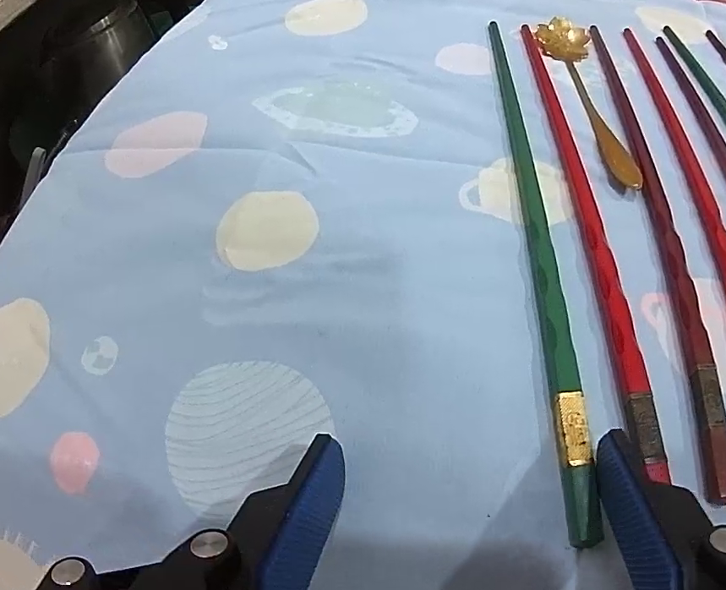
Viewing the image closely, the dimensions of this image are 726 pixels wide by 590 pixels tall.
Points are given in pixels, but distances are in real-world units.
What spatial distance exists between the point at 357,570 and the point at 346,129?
0.509ft

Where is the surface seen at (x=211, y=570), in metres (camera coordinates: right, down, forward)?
(-0.026, 0.043, 0.073)

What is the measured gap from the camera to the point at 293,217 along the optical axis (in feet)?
0.571

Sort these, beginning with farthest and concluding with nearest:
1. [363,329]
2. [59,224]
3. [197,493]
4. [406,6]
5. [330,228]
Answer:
[406,6]
[59,224]
[330,228]
[363,329]
[197,493]

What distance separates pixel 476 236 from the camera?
0.161m

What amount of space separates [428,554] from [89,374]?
0.380 feet

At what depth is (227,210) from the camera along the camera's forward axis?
0.180 metres

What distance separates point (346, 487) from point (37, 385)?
0.112 meters

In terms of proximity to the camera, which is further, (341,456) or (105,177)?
(105,177)

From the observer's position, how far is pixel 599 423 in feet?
0.402

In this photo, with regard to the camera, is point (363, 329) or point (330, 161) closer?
point (363, 329)

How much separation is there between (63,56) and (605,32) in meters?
0.522

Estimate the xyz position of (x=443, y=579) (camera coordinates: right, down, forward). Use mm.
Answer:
(16, 66, 107)

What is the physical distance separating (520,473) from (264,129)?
16.1 cm

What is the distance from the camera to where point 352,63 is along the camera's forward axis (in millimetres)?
225

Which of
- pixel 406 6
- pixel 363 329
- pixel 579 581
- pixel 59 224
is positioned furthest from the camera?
pixel 406 6

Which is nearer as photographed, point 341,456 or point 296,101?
point 341,456

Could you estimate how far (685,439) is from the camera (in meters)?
0.115

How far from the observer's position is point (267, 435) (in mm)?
133

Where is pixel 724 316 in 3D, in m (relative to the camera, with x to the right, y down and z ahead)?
(0.112, 0.007, 0.134)

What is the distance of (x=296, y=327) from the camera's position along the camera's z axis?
150 millimetres

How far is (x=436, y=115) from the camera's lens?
197mm

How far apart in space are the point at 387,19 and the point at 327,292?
175 millimetres
